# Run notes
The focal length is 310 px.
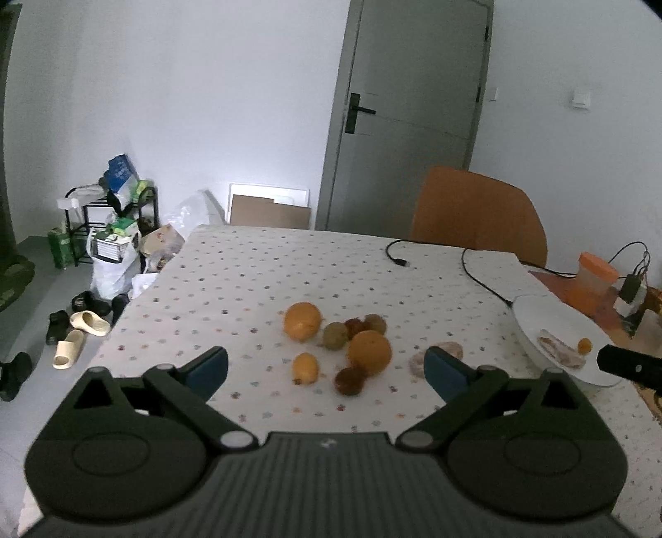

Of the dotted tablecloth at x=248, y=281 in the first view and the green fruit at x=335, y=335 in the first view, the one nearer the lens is the green fruit.
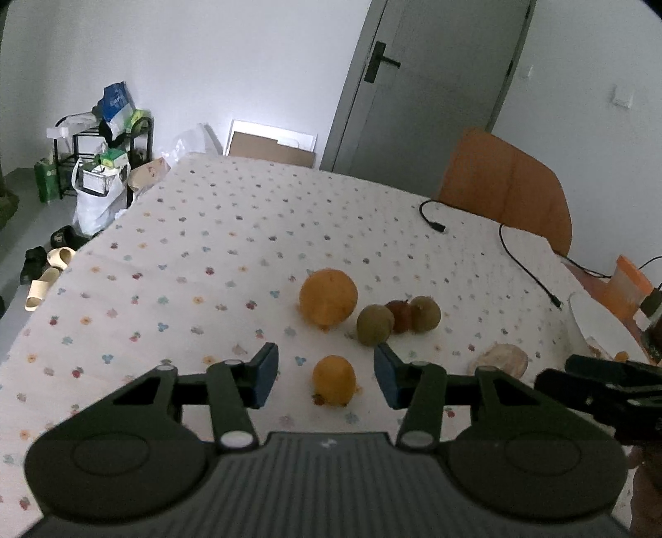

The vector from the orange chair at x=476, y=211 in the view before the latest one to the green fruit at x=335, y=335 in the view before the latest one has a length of 0.71 meters.
